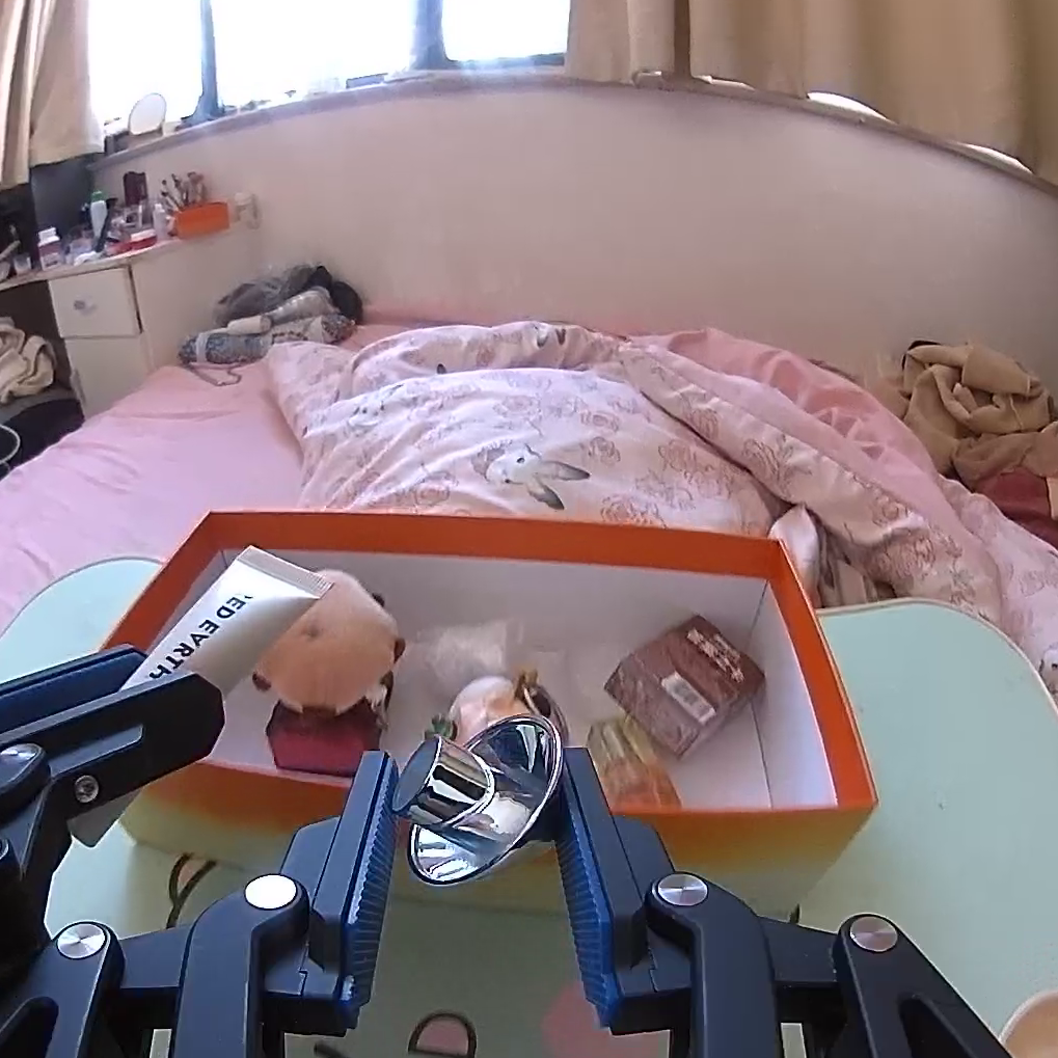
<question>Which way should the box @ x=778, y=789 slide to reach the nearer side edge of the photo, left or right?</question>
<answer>right</answer>
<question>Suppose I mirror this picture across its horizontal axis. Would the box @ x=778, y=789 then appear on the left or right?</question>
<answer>right</answer>
